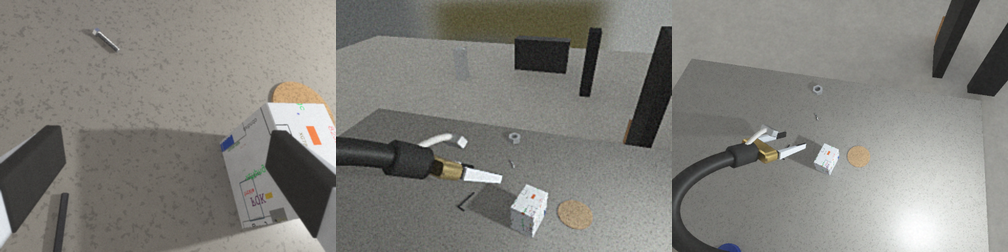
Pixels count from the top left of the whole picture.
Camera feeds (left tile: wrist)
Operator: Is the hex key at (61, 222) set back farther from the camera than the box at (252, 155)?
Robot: Nope
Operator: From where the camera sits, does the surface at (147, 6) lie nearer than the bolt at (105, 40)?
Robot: Nope
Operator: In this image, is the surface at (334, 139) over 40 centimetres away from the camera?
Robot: Nope
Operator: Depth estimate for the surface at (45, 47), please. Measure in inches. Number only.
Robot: 9.7
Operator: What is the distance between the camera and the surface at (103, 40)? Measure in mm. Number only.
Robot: 266
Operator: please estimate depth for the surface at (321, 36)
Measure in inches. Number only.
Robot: 15.8
